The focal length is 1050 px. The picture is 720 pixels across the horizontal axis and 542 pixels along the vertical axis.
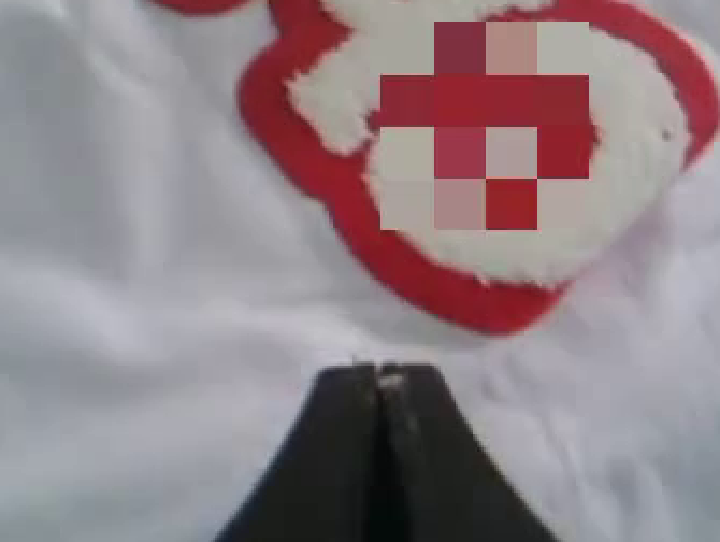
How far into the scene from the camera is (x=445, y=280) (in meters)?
0.249

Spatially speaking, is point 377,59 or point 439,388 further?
point 377,59

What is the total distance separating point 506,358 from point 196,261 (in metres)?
0.075

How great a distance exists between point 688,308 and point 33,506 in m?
0.154

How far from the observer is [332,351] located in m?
0.245

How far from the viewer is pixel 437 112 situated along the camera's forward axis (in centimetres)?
25.3

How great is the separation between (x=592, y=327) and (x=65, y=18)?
145 millimetres

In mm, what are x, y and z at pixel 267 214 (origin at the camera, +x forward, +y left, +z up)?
(249, 22, 13)

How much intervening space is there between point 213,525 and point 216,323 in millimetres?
44

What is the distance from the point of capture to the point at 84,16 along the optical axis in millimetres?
250

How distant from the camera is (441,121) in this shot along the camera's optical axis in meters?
0.252

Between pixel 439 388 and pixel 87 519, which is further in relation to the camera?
pixel 87 519

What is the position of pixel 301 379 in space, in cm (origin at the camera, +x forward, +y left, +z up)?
(24.4, 1.3, -2.4)

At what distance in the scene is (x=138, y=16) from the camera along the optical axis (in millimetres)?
251

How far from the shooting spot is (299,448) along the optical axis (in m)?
0.098

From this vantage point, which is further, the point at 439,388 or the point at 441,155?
the point at 441,155

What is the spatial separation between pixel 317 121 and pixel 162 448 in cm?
8.2

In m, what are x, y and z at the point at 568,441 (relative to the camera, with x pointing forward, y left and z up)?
(0.248, -0.048, -0.039)

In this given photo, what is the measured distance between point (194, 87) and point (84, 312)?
0.058 meters

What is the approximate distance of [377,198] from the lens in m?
0.250

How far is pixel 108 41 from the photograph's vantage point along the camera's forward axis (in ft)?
0.819
